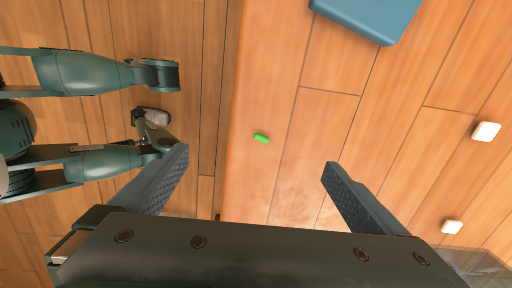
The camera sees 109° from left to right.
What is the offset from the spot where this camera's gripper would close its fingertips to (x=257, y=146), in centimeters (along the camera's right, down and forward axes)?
(0.1, -1.0, 25.1)

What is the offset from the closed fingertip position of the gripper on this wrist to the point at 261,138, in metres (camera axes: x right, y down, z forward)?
(0.009, -0.027, 0.229)

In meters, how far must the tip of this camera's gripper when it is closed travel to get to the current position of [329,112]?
0.28

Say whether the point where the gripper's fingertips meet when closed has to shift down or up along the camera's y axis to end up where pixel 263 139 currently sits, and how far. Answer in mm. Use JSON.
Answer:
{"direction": "up", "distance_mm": 25}

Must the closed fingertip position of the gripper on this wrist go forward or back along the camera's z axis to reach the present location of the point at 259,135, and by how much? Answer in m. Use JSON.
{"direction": "forward", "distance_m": 0.228}

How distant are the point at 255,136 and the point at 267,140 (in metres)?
0.03

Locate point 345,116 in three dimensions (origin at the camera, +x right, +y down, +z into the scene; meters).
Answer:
(0.185, -0.057, 0.382)

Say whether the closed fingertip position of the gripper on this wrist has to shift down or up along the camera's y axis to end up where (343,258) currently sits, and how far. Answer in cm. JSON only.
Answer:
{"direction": "down", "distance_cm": 1.9}

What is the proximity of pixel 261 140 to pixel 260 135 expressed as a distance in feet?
0.04

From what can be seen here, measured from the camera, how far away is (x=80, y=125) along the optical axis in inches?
42.86

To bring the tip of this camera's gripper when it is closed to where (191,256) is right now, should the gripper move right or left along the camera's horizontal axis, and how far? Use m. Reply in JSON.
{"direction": "left", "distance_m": 0.019}

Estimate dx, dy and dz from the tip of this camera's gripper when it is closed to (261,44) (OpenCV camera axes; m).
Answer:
(0.008, -0.191, 0.174)

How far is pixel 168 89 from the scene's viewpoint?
60.5cm

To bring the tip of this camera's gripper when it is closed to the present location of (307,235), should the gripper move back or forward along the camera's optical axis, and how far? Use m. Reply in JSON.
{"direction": "back", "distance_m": 0.090}

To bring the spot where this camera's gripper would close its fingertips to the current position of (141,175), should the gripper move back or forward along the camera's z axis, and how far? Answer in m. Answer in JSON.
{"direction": "back", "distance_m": 0.054}

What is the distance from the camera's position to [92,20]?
2.920 feet

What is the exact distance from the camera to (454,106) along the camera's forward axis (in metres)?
0.38

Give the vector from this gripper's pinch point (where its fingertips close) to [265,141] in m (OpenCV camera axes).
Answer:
(0.018, -0.021, 0.231)

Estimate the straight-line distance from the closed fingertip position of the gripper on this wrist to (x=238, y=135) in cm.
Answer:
24.5
